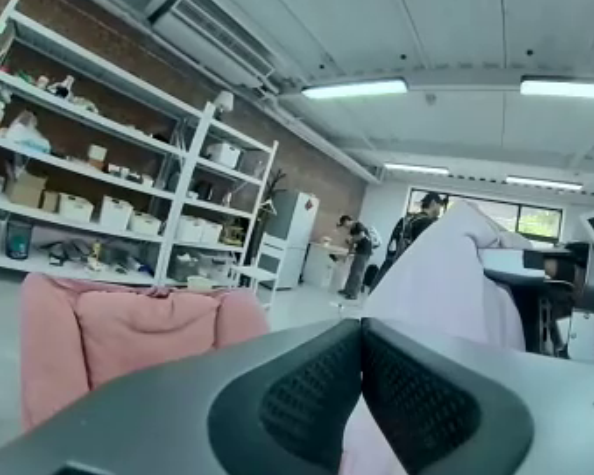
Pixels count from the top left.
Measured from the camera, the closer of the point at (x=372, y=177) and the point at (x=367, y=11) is the point at (x=367, y=11).
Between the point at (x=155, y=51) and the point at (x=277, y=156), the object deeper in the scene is the point at (x=277, y=156).
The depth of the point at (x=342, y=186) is 6.25 metres.
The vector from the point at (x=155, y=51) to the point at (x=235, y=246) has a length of 2.71 metres.
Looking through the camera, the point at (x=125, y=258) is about 3.05 metres away.
